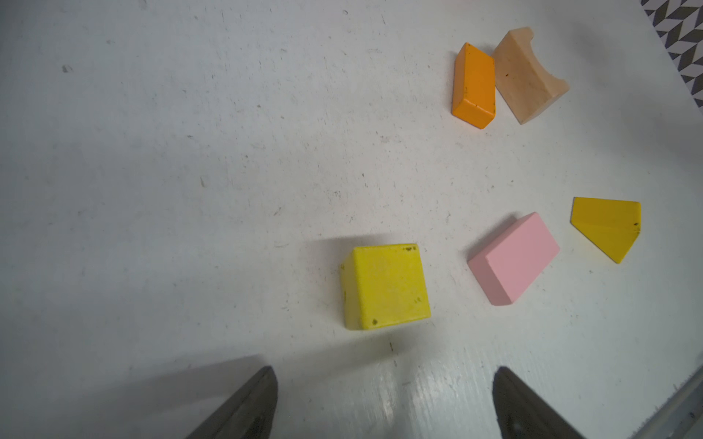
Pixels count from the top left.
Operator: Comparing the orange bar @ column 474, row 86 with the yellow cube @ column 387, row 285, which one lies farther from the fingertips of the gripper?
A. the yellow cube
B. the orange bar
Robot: B
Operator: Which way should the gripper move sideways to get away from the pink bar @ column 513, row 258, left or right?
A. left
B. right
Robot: A
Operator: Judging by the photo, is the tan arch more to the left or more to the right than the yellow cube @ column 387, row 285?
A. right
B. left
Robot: A
